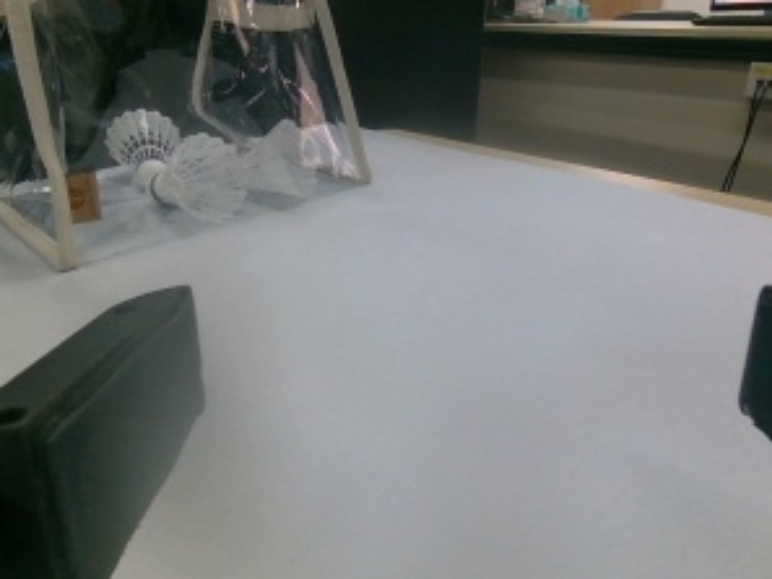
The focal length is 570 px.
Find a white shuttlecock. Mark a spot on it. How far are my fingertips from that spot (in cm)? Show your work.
Where the fingertips would meet: at (464, 299), depth ~ 11.2 cm
White shuttlecock: at (188, 183), depth ~ 40.3 cm
Forward = object depth - fingertip depth = 40.3 - 11.2 = 29.1 cm
Right of the fingertips ~ -17.4 cm
Down from the fingertips ~ -6.6 cm
Distance = sqrt(forward**2 + right**2 + down**2) = sqrt(29.1**2 + (-17.4)**2 + (-6.6)**2) = 34.5 cm
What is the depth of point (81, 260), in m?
0.35
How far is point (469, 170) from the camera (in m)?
0.53
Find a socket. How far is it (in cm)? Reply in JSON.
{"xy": [770, 73], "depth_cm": 118.4}
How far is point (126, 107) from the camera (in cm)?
36.3
